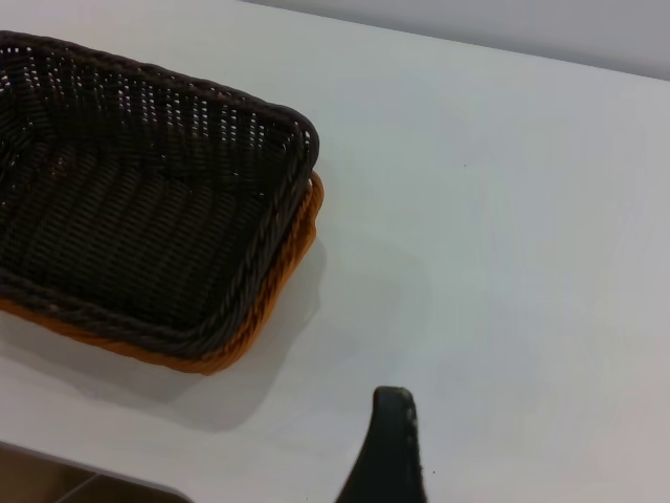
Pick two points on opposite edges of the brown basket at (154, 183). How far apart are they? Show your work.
Real size ≈ 21.9 cm
Edge pixels: (95, 343), (173, 73)
Size in the image = √((173 - 95)² + (343 - 73)²) = 281 px
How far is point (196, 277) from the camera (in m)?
0.531
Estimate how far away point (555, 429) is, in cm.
48.3
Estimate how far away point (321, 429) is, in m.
0.479
